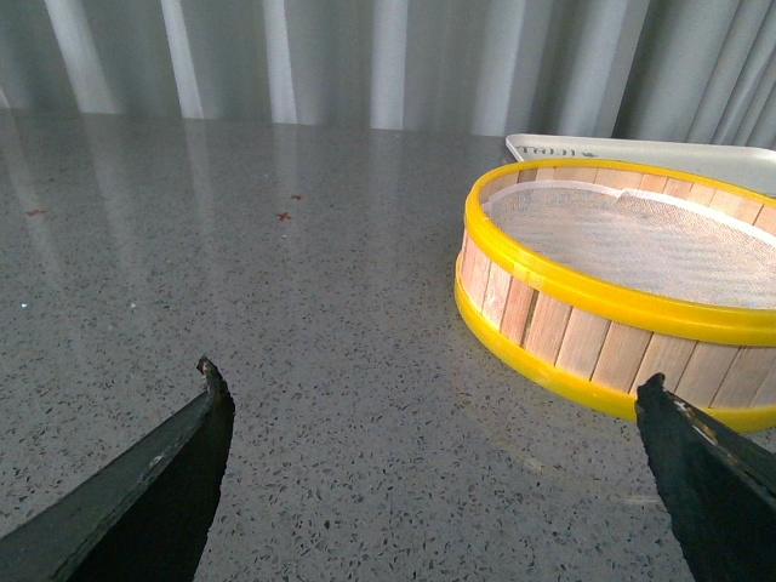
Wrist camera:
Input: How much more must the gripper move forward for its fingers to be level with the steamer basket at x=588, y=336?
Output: I'd say 4.2 inches.
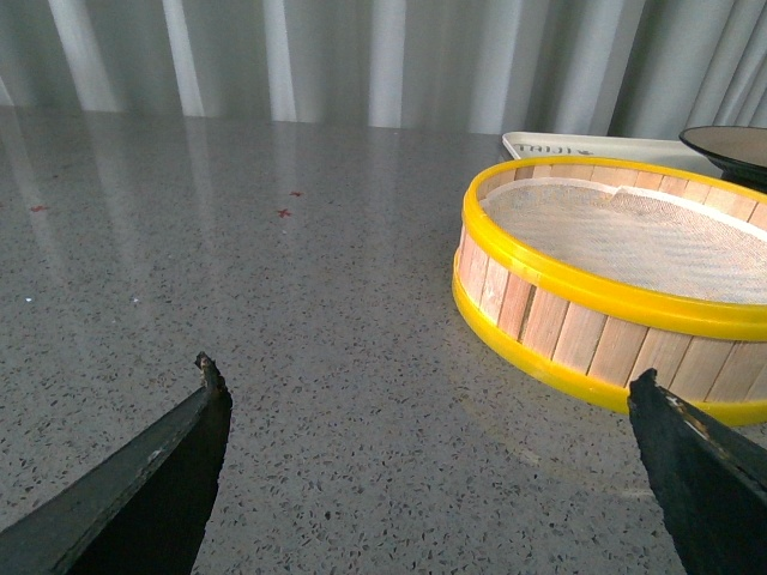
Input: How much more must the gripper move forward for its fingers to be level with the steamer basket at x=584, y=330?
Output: I'd say 4.3 inches.
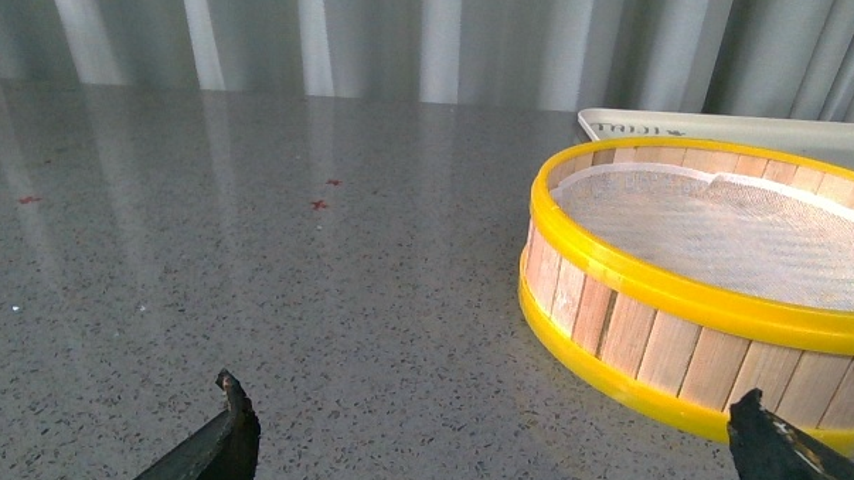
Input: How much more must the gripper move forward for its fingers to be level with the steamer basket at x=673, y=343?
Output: I'd say 4.3 inches.
